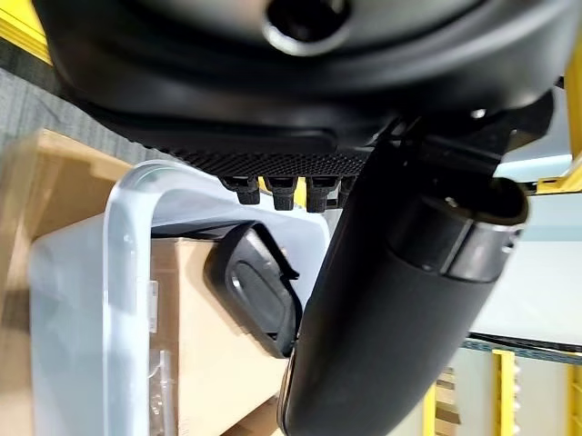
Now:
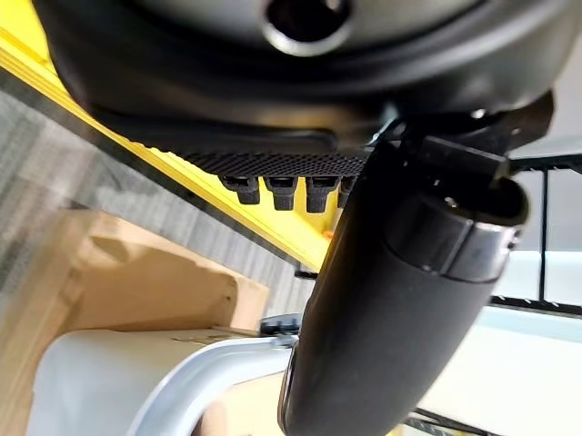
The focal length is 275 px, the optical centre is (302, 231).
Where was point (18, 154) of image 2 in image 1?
out of view
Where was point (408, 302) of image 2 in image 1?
on the gripper
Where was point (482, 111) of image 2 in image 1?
on the gripper
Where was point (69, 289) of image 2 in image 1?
[34, 200]
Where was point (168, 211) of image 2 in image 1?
[112, 144]
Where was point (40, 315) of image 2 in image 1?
[15, 219]
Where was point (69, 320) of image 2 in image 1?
[43, 223]
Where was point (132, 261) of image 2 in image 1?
[87, 174]
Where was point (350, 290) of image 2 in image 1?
on the gripper
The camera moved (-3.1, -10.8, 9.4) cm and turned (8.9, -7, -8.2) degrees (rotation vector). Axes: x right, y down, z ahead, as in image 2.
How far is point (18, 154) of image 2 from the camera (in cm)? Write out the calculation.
Same point in image 1: out of view, so can't triangulate
Depth ~ 42.2 cm
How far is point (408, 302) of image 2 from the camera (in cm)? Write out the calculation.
Same point in image 1: it moves with the camera, so can't triangulate
Depth ~ 6.2 cm
